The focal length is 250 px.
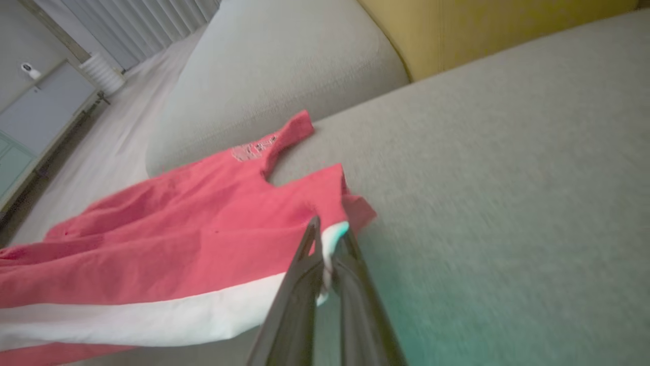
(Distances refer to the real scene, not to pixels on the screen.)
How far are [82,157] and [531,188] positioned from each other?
2547 millimetres

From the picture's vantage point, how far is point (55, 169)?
1.91m

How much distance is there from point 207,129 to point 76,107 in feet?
8.59

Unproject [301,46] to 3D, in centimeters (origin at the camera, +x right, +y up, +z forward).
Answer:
(-4.5, 29.8, 47.0)

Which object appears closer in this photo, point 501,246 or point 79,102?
point 501,246

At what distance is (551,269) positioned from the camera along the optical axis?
0.12 metres

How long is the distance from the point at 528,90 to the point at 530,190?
0.354 ft

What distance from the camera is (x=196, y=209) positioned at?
0.22 m

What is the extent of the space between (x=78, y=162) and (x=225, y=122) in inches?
82.54

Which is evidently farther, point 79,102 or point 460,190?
point 79,102

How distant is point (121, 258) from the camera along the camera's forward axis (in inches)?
6.21

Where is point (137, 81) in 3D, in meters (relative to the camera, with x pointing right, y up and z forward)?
(-1.922, 1.246, 2.492)

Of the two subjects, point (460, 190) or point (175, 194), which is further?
point (175, 194)

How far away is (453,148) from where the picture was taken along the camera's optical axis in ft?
0.62

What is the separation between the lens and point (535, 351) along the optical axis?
0.11m

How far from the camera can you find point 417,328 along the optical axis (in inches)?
5.16

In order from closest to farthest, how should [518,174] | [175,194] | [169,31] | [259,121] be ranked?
[518,174] → [175,194] → [259,121] → [169,31]

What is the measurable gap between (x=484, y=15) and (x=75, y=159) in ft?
8.54

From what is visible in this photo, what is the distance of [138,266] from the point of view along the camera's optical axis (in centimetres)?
15.6

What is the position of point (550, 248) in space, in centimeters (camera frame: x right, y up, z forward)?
(11.9, -2.4, 12.9)

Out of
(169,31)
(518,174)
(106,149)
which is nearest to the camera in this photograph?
(518,174)

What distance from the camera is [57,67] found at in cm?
197.2

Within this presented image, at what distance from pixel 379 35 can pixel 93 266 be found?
514mm
